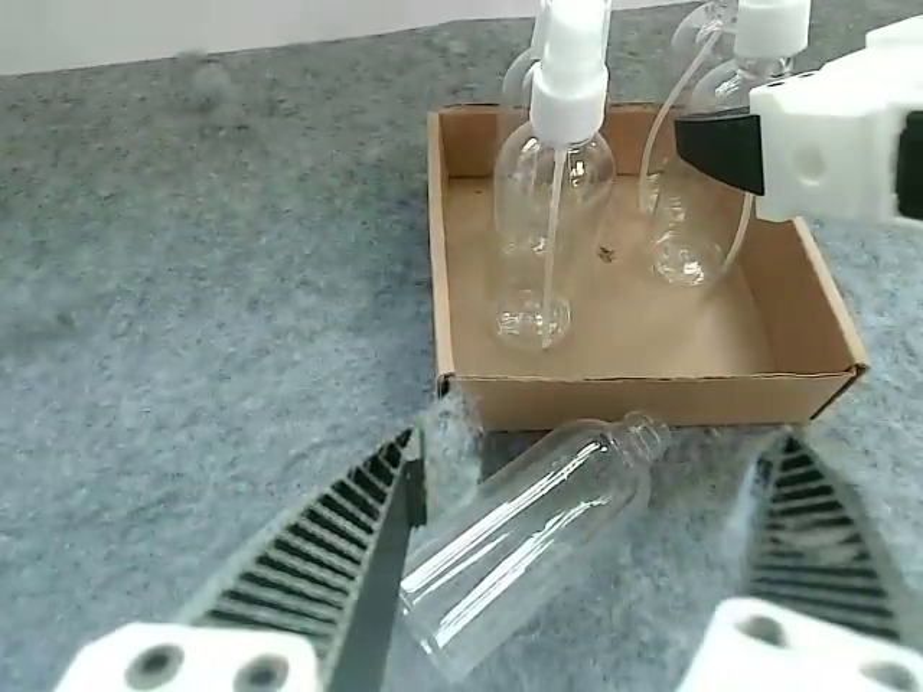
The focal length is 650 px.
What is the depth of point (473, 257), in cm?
30.8
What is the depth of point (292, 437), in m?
0.254
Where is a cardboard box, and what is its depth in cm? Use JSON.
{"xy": [760, 346], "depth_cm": 28.4}
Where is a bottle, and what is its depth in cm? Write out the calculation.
Pixel: (498, 558)
Opposite edges: (412, 632), (655, 423)
Size in pixels = sqrt((655 - 412)**2 + (632 - 423)**2) = 321 px
Actual size ~ 12.2 cm
Depth = focal length * actual size / size in pixels = 650 * 12.2 / 321 = 24.7 cm
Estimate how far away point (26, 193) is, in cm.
32.6
